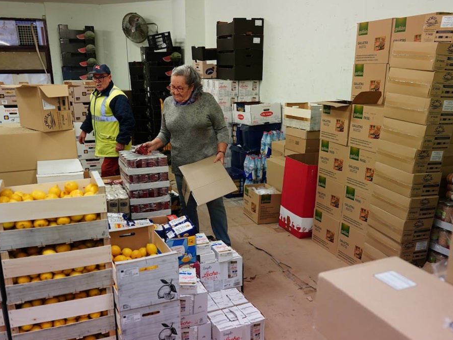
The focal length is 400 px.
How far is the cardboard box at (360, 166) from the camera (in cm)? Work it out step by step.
Edges: (362, 149), (357, 187)
Real size ≈ 32.1 cm
Size in pixels = √((362 − 357)² + (187 − 149)²) = 38 px
Depth = focal length × real size / size in pixels = 400 × 32.1 / 38 = 337.9 cm
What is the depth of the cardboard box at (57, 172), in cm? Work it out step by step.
Edges: (36, 172), (84, 169)
Real size ≈ 28.2 cm
Size in pixels = √((84 − 36)² + (172 − 169)²) = 48 px
Depth = focal length × real size / size in pixels = 400 × 28.2 / 48 = 235.0 cm
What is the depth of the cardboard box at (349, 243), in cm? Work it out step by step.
Edges: (351, 225), (351, 264)
Real size ≈ 34.2 cm
Size in pixels = 264 − 225 = 39 px
Depth = focal length × real size / size in pixels = 400 × 34.2 / 39 = 350.8 cm
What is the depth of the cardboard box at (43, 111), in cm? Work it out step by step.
Edges: (17, 108), (70, 108)
Real size ≈ 33.3 cm
Size in pixels = 70 − 17 = 53 px
Depth = focal length × real size / size in pixels = 400 × 33.3 / 53 = 251.3 cm
